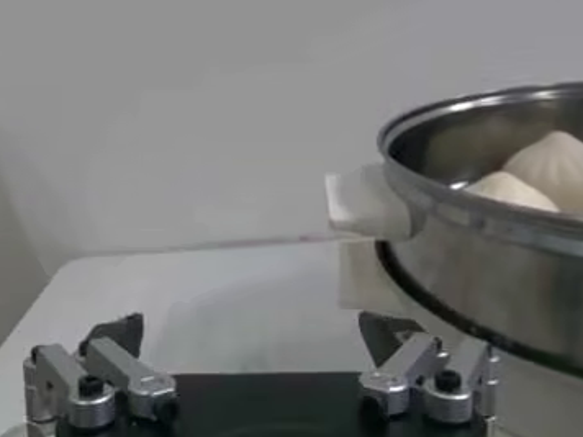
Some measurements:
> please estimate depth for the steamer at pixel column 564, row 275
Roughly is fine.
About 9 inches.
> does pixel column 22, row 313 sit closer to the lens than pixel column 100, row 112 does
No.
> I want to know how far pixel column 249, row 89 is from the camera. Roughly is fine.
About 25 inches.
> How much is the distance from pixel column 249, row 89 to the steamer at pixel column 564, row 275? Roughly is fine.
About 19 inches.
